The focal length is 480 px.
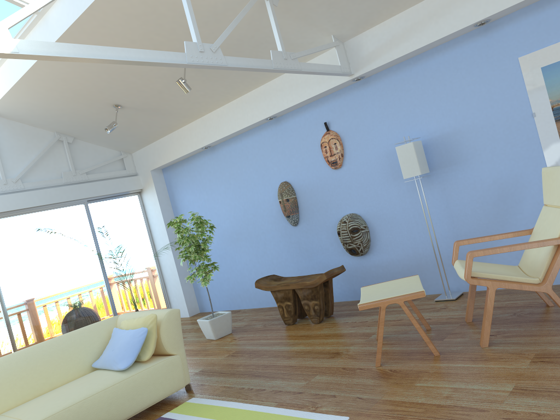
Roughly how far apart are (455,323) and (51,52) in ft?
10.6

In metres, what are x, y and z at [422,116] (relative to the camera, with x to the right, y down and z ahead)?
(1.30, -0.86, 4.44)

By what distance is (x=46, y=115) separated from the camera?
6.04 meters

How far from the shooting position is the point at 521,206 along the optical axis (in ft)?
13.2

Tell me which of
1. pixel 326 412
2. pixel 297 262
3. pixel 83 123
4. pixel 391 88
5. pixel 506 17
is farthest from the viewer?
pixel 83 123

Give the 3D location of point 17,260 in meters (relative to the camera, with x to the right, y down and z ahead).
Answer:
(-3.18, 0.61, 5.88)

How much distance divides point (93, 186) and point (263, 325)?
320cm

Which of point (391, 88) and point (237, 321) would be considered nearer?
point (391, 88)

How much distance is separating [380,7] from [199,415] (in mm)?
3496

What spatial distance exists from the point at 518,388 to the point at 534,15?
9.24ft

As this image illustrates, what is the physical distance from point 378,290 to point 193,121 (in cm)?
362

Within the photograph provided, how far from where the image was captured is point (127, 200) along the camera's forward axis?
716 cm

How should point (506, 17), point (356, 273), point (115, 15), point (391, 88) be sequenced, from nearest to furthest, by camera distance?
point (506, 17), point (115, 15), point (391, 88), point (356, 273)

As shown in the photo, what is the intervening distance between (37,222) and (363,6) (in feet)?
15.3

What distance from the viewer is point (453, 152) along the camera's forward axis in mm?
4318

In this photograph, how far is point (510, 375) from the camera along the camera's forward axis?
259 cm

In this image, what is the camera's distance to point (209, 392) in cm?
360

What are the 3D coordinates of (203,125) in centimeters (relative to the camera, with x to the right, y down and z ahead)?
(-97, -107, 612)

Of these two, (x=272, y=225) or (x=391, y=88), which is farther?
(x=272, y=225)

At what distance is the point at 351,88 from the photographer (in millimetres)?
4867

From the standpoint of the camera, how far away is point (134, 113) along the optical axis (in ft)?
19.7

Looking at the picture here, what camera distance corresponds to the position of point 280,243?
5881 millimetres
